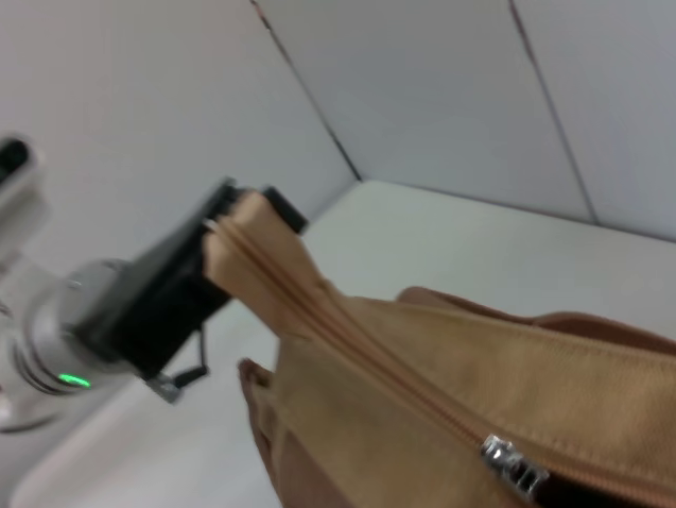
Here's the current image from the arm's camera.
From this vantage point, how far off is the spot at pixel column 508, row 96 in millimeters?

525

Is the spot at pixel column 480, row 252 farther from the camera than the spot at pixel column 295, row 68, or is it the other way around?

spot at pixel column 295, row 68

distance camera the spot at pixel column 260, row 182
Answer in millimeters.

850

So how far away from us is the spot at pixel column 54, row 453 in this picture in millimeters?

774

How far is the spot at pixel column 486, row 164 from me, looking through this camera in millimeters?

629

